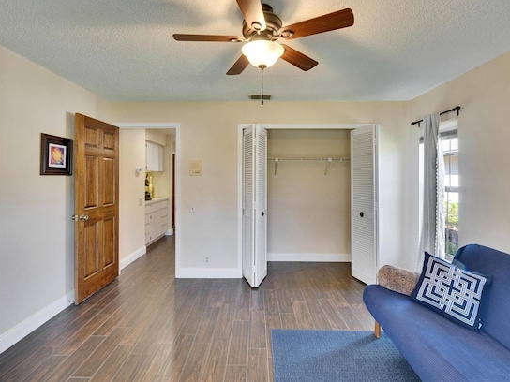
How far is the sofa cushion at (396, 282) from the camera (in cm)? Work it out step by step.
Opposite edges: (377, 273), (416, 285)
True size ≈ 35.5 cm
Size in the image = √((416 − 377)² + (285 − 273)²) = 41 px
Focal length ≈ 250 px
Distance = focal length × true size ÷ size in the image = 250 × 35.5 ÷ 41 = 216.5 cm
